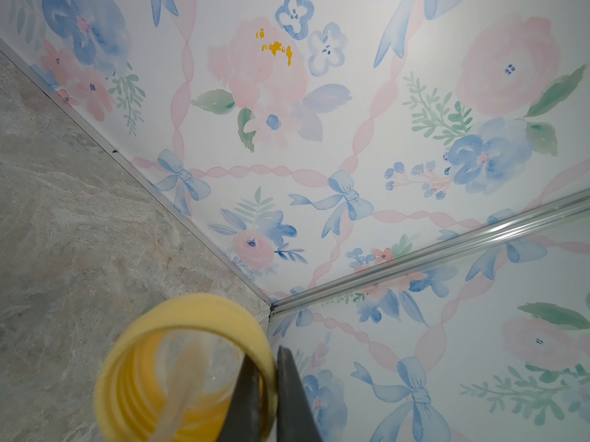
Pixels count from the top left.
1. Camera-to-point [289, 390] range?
7.1 centimeters.
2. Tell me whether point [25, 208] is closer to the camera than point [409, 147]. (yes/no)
Yes.
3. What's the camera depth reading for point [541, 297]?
52.1 centimeters.
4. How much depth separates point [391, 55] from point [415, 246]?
25.0 centimeters.
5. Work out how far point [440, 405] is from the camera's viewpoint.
48.4 centimeters.
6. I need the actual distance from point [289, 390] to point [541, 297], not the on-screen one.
66.3 centimeters.
